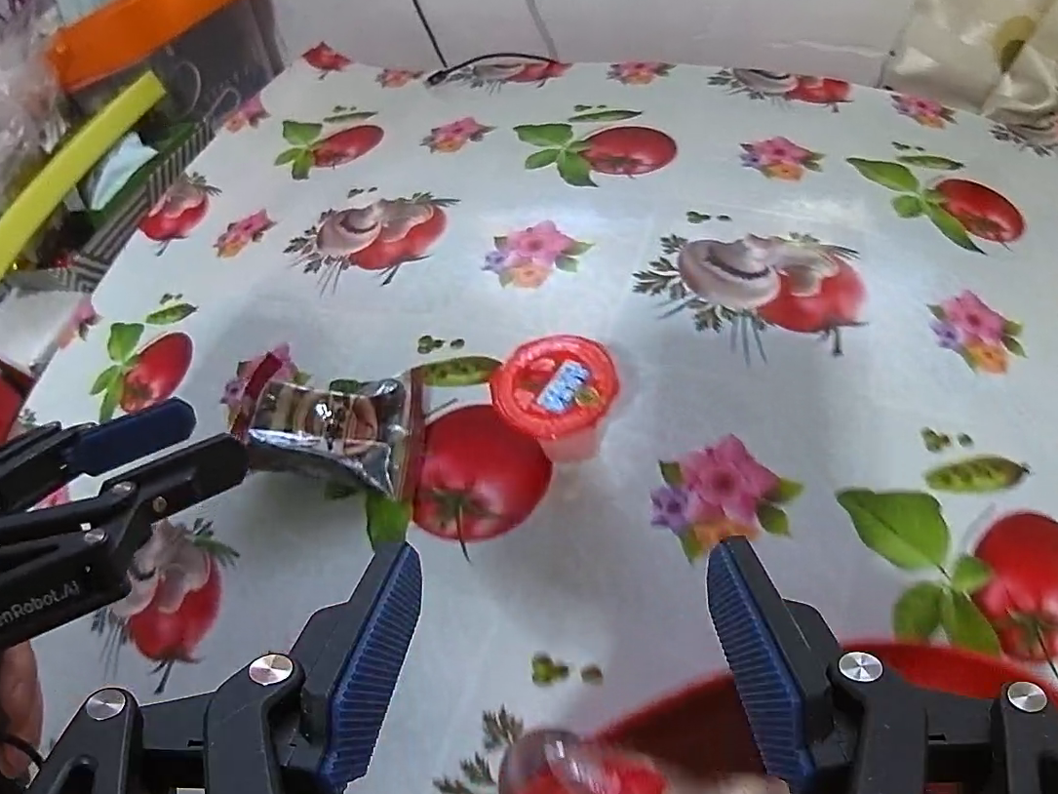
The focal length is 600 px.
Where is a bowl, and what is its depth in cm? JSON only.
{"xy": [695, 727], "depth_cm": 14.2}
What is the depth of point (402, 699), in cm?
19.8
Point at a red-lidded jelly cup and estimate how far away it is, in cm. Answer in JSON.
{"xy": [554, 387], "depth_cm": 22.2}
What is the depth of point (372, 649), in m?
0.086
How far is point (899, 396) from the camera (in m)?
0.241
